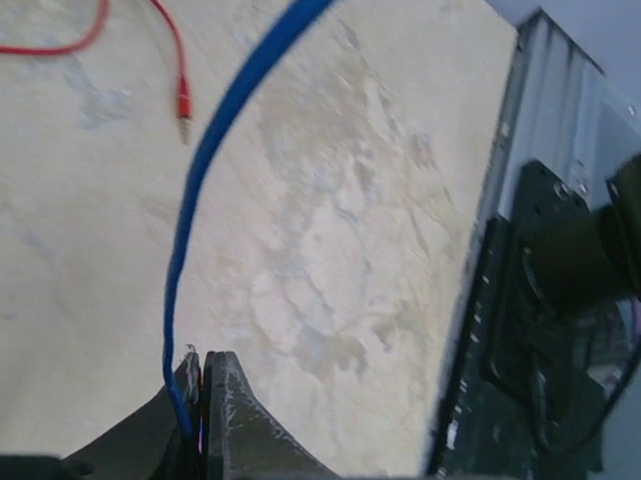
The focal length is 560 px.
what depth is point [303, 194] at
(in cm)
33.5 centimeters

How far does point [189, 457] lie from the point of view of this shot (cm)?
8.2 centimeters

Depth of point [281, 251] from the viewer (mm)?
311 millimeters

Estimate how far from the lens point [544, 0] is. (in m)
0.580 meters

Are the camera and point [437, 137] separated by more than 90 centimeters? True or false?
False

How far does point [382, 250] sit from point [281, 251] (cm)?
7.5 centimeters

